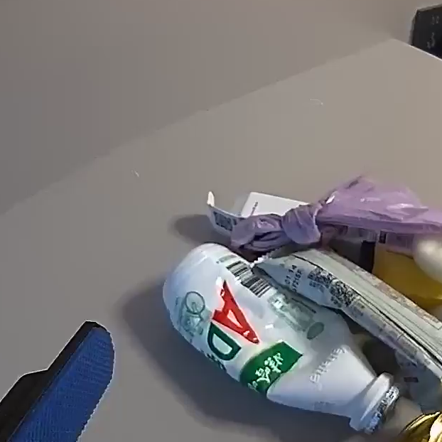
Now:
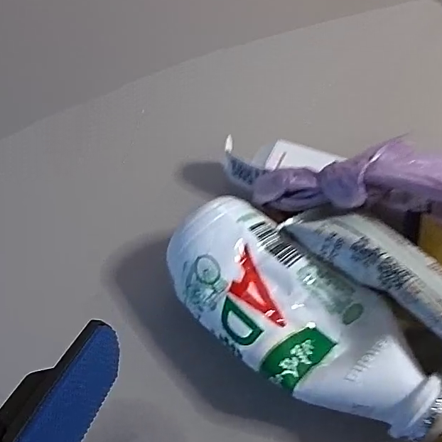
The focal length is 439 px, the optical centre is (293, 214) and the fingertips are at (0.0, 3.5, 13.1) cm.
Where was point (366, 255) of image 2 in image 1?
[321, 281]
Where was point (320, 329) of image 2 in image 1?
[288, 344]
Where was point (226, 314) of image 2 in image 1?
[211, 337]
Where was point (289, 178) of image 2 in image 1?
[257, 223]
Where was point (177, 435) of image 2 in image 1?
[173, 437]
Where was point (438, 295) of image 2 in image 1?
[381, 308]
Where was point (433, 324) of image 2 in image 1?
[377, 332]
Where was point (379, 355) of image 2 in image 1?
[335, 361]
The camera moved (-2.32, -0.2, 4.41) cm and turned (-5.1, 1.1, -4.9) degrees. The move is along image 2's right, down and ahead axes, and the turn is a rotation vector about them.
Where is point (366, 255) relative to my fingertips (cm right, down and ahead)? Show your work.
In image 1: (321, 281)
Lens distortion: small
Without the rotation = (321, 281) rotated by (5.1, -1.1, 4.9) degrees = (308, 243)
Disparity in x = 308 − 366 = -58 px
Pixels from centre = 308 − 293 = 15 px
Depth = (focal length × move right − pixels from centre × move ahead) / disparity = (439 × (-2.32) − 15 × 4.41) / (-58) = (-1018.48 − 66.15) / (-58) = -1084.63 / (-58) = 18.7 cm
Right of the camera = (x − centre x) × depth / focal length = (366 − 293) × 18.7 / 439 = 3.1 cm
Down from the camera = (y − centre y) × depth / focal length = (255 − 214) × 18.7 / 439 = 1.7 cm
Offset = (right, down, depth) − fingertips = (3.1, 1.7, 18.7) − (0.0, 3.5, 13.1) = (3.1, -1.8, 5.6) cm
Would closing now pinch that exact spot? no
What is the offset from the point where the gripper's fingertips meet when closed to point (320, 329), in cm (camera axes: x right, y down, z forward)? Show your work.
In image 1: (288, 344)
Lens distortion: small
Without the rotation = (288, 344) rotated by (5.1, -1.1, 4.9) degrees = (271, 301)
Disparity in x = 271 − 320 = -49 px
Pixels from centre = 271 − 293 = -22 px
Depth = (focal length × move right − pixels from centre × move ahead) / disparity = (439 × (-2.32) − (-22) × 4.41) / (-49) = (-1018.48 − (-97.02)) / (-49) = -921.46 / (-49) = 18.8 cm
Right of the camera ≈ 1.2 cm
Down from the camera ≈ 5.1 cm
Offset = (right, down, depth) − fingertips = (1.2, 5.1, 18.8) − (0.0, 3.5, 13.1) = (1.2, 1.6, 5.7) cm
Would closing now pinch that exact spot? no
